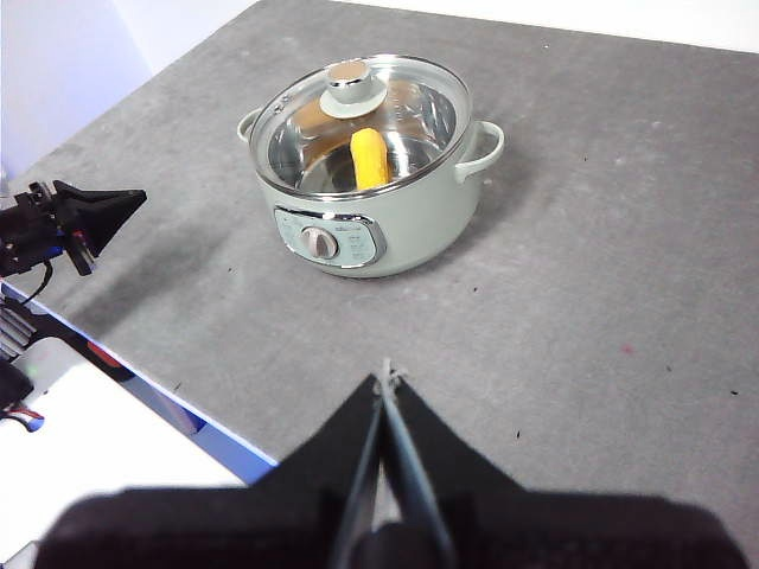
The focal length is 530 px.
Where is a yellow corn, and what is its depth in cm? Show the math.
Location: (370, 157)
Edge pixels: (353, 161), (387, 155)
Apparent size = sqrt((387 - 353)**2 + (161 - 155)**2) = 35 px
Physical size ~ 3.9 cm
Distance from the camera = focal length * physical size / apparent size = 530 * 3.9 / 35 = 59.1 cm
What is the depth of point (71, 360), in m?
0.649
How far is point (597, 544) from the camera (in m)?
0.053
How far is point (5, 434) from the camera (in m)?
0.590
